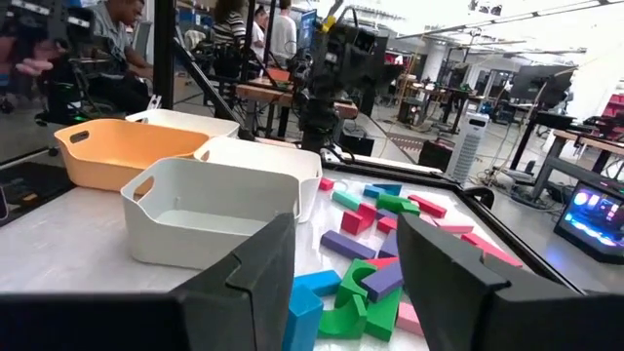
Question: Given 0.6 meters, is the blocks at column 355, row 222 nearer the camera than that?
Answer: yes

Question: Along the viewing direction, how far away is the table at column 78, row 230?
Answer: 0.38 meters

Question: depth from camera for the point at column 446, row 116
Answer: 4.25 meters

